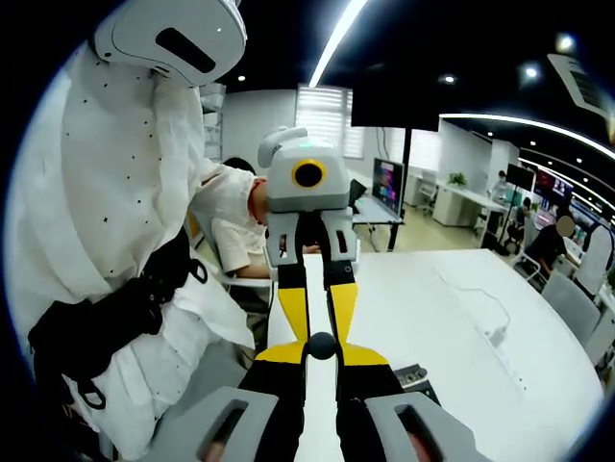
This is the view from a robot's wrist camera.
[INFO] larger camera distance the surface at (x=234, y=127) or the surface at (x=179, y=288): The surface at (x=234, y=127)
[INFO] depth at the surface at (x=319, y=96): 371.3 cm
[INFO] viewer distance to the surface at (x=145, y=244): 12.9 cm
[INFO] nearest to cam (the surface at (x=258, y=243)|the surface at (x=482, y=287)): The surface at (x=482, y=287)
[INFO] depth at the surface at (x=237, y=165): 86.6 cm
[INFO] distance the surface at (x=145, y=244) to the surface at (x=234, y=127): 471.6 cm
